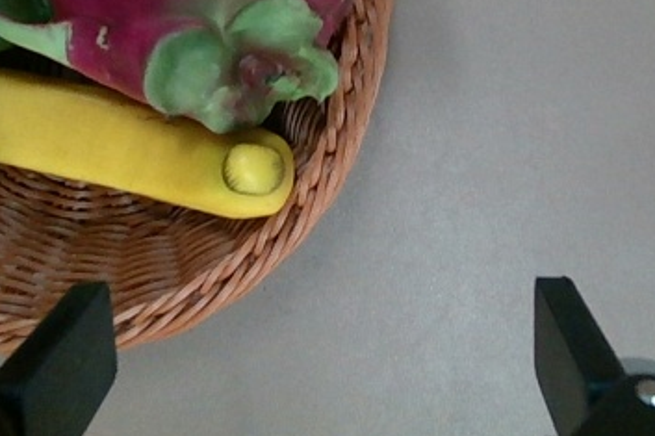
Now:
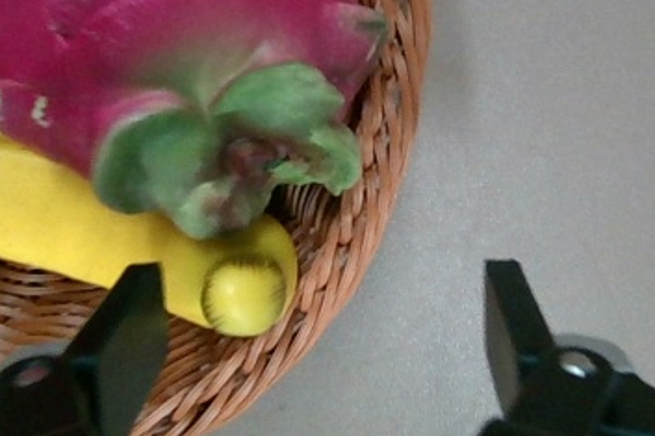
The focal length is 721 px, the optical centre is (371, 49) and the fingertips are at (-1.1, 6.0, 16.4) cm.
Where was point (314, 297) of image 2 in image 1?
[307, 195]
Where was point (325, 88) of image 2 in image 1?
[308, 12]
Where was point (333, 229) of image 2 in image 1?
[321, 140]
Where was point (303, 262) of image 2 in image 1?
[299, 169]
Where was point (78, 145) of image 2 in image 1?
[130, 62]
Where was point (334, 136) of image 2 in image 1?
[318, 53]
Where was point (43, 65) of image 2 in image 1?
[105, 3]
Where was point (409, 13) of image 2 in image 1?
out of view
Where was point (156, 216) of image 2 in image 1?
[185, 124]
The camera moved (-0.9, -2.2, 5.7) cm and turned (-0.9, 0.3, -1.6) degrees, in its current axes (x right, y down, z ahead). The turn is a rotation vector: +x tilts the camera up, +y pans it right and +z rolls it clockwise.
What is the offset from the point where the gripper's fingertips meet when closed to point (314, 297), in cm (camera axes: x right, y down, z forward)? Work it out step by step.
In image 1: (307, 195)
Lens distortion: small
Without the rotation = (307, 195) rotated by (0.9, -0.3, 1.6) degrees = (300, 181)
Disparity in y = 181 - 297 = -116 px
Pixels from centre = 181 - 49 = 132 px
Depth = (focal length * move down - pixels from centre * move ahead) / disparity = (721 * (-2.2) - 132 * 5.7) / (-116) = (-1586.2 - 752.4) / (-116) = -2338.6 / (-116) = 20.2 cm
Right of the camera = (x - centre x) * depth / focal length = (314 - 371) * 20.2 / 721 = -1.6 cm
Down from the camera = (y - centre y) * depth / focal length = (297 - 49) * 20.2 / 721 = 6.9 cm
Offset = (right, down, depth) - fingertips = (-1.6, 6.9, 20.2) - (-1.1, 6.0, 16.4) = (-0.5, 0.9, 3.8) cm
If I closed now, would that point be between the fingertips? no
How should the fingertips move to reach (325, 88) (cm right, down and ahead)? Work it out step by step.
In image 1: (308, 12)
Lens distortion: small
Without the rotation = (308, 12) rotated by (0.9, -0.3, 1.6) degrees = (305, -1)
Disparity in y = -1 - 88 = -89 px
Pixels from centre = -1 - 49 = -50 px
Depth = (focal length * move down - pixels from centre * move ahead) / disparity = (721 * (-2.2) - (-50) * 5.7) / (-89) = (-1586.2 - (-285)) / (-89) = -1301.2 / (-89) = 14.6 cm
Right of the camera = (x - centre x) * depth / focal length = (325 - 371) * 14.6 / 721 = -0.9 cm
Down from the camera = (y - centre y) * depth / focal length = (88 - 49) * 14.6 / 721 = 0.8 cm
Offset = (right, down, depth) - fingertips = (-0.9, 0.8, 14.6) - (-1.1, 6.0, 16.4) = (0.2, -5.2, -1.8) cm
If I closed now, would that point be between the fingertips? no
